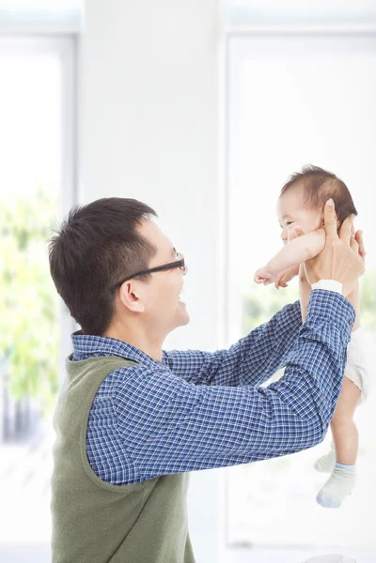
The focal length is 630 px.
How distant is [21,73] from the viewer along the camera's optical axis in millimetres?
2646

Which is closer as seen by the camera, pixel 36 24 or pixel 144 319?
pixel 144 319

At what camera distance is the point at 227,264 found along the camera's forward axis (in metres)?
2.47

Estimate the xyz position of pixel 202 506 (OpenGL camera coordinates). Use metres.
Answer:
(0.05, -0.85, -2.37)

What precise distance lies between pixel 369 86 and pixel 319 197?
136 centimetres

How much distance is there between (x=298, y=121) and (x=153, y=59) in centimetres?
63

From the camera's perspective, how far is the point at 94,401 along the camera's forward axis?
120 centimetres

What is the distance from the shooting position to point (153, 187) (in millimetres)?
2385

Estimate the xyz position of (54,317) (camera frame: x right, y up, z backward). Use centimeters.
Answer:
(-56, -15, -265)

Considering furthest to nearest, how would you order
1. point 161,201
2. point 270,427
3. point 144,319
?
point 161,201 > point 144,319 > point 270,427

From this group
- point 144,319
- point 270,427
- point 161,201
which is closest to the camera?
point 270,427

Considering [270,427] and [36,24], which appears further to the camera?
[36,24]

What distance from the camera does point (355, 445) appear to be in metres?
1.44

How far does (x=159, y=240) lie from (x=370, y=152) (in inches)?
58.7

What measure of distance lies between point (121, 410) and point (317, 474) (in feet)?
5.35

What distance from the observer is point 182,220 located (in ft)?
7.80

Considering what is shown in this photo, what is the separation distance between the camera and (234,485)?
2523 mm

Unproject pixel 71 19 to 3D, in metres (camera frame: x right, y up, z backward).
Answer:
(-0.47, 1.07, -2.56)

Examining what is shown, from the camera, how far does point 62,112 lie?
2621 millimetres

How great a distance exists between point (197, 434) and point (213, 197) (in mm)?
1359

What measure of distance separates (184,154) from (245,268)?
20.8 inches

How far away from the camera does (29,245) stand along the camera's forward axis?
267 cm
